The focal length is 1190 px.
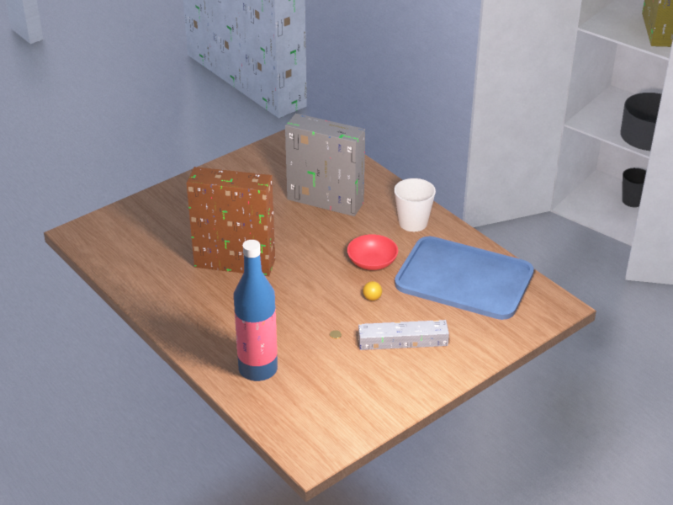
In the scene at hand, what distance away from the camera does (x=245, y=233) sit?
2444 mm

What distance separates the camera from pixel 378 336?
7.585ft

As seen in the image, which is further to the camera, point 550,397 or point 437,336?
point 550,397

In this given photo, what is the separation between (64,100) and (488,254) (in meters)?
2.205

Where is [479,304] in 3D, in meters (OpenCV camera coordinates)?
(0.294, 0.106, 2.433)

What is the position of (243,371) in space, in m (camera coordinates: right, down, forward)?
(-0.177, 0.227, 2.261)

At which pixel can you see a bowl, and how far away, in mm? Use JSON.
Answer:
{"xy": [373, 252], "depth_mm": 2564}

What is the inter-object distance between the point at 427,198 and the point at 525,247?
1.032 meters

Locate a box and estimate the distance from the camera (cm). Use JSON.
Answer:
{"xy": [403, 335], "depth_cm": 231.4}

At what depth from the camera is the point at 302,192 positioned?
8.819ft

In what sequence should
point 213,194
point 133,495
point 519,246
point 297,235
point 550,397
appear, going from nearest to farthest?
point 213,194 → point 297,235 → point 133,495 → point 550,397 → point 519,246

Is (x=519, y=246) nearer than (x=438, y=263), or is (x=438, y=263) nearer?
(x=438, y=263)

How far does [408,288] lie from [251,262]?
46.1cm

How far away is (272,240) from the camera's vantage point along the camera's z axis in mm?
2489

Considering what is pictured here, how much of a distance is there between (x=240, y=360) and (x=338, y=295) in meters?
0.303

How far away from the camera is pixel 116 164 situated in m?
3.930

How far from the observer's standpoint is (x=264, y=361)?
223.5 centimetres

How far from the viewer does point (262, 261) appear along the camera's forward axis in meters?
2.482

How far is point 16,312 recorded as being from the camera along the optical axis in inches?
132.07
